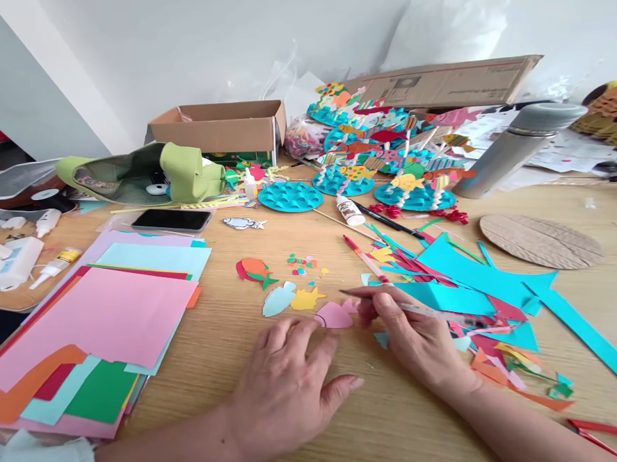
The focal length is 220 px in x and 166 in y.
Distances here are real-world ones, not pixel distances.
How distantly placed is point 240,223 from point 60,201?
0.504 meters

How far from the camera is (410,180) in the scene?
1.563 feet

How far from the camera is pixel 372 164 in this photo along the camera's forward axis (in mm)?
506

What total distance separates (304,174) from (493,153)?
0.360 meters

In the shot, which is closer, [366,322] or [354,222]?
[366,322]

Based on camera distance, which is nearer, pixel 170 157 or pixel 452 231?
pixel 170 157

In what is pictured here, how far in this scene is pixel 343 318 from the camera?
12.54 inches

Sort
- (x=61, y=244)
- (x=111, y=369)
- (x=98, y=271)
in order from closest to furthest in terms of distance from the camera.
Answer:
(x=111, y=369) < (x=98, y=271) < (x=61, y=244)

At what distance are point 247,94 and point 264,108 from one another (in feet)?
0.784

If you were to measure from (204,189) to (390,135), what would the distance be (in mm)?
440

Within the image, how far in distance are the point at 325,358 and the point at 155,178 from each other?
0.602 meters

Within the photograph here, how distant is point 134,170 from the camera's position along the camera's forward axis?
0.432m

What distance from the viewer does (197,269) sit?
0.335 meters

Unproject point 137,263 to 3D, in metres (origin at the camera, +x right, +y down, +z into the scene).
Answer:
(-0.301, 0.079, 0.329)

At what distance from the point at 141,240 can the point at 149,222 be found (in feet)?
0.264

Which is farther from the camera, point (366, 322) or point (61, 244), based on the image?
point (61, 244)

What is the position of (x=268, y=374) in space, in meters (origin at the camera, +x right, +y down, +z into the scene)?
(-0.040, 0.183, 0.212)

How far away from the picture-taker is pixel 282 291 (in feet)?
1.099

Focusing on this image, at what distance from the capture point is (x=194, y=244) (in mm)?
375

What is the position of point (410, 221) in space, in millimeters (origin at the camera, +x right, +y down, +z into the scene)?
(187, -25, 481)

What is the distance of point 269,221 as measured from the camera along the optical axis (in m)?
0.451

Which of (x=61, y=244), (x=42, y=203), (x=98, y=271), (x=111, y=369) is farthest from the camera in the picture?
(x=42, y=203)

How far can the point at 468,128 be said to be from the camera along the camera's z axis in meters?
0.784
